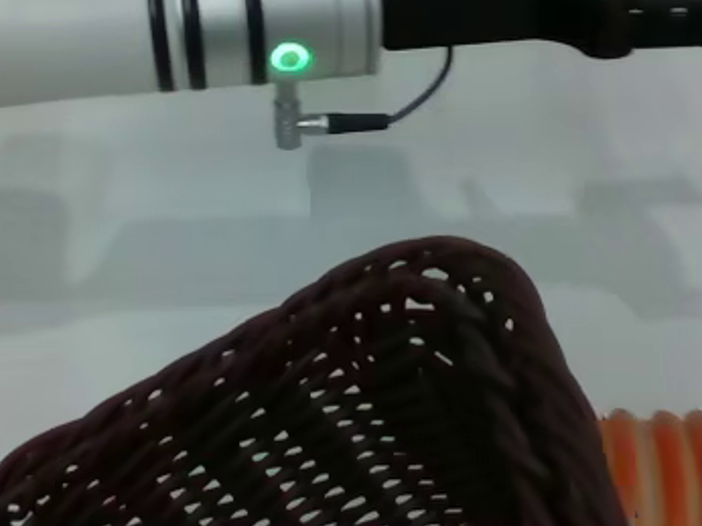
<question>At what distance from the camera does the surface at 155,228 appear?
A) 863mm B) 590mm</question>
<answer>B)</answer>
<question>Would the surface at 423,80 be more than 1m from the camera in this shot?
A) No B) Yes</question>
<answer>A)</answer>
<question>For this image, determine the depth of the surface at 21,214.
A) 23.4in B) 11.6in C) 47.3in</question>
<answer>A)</answer>
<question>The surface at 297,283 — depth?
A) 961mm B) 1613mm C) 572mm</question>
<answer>C)</answer>
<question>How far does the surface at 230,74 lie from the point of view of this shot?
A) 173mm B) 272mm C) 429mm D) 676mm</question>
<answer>C)</answer>
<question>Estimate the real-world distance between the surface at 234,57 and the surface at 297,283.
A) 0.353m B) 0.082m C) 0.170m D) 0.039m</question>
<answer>C)</answer>
